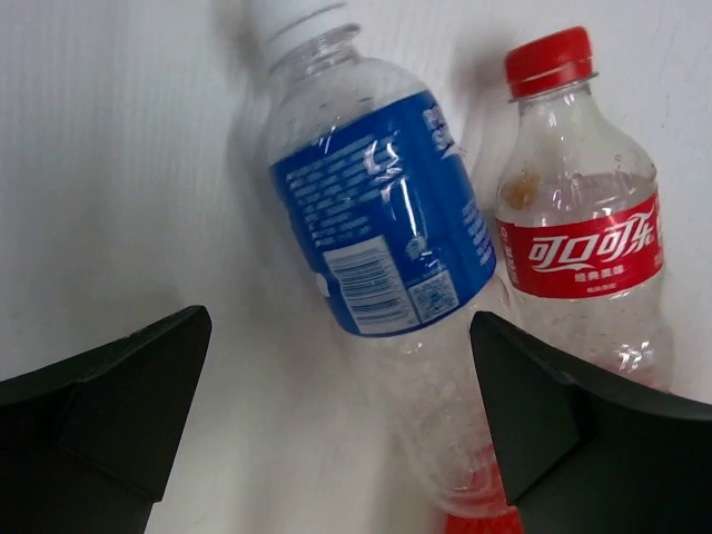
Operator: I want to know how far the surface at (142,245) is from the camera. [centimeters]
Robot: 17 centimeters
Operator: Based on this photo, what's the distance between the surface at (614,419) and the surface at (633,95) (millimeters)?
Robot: 211 millimeters
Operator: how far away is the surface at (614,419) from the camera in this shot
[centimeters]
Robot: 7 centimeters
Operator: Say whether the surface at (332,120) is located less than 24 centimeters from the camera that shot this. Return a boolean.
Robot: true
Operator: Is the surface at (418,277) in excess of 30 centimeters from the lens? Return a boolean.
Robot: false
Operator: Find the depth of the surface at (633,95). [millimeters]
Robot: 216 millimeters
